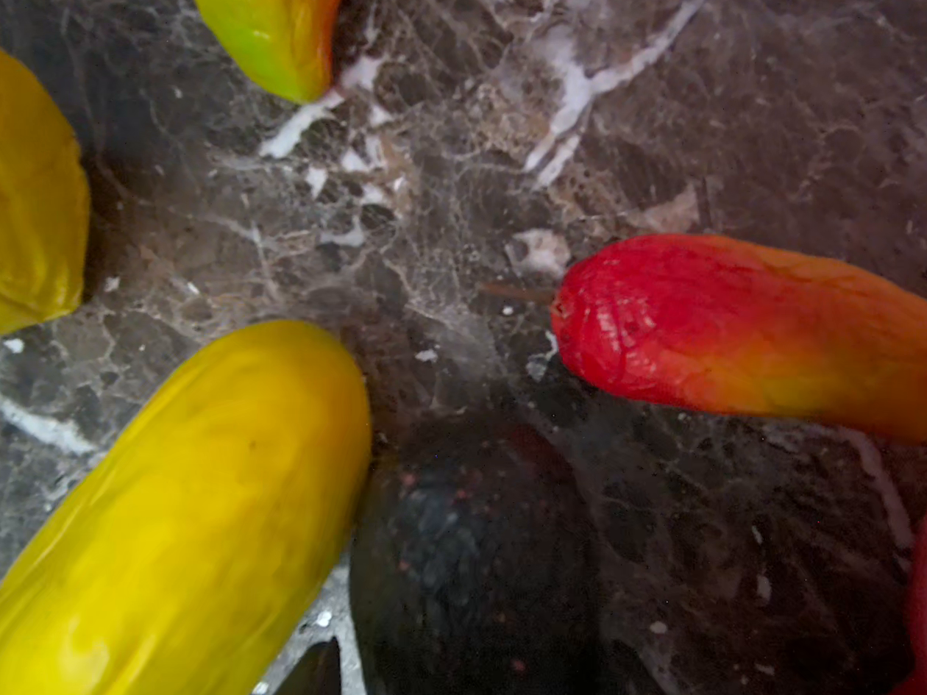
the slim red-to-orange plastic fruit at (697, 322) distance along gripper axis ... 33 mm.
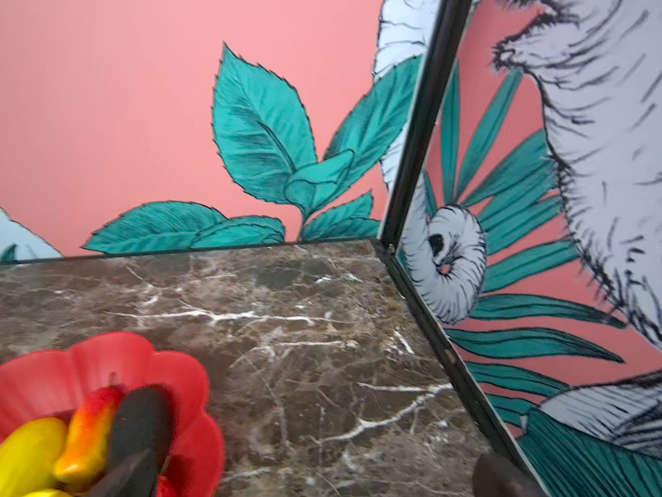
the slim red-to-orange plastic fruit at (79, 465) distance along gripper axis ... 109 mm.
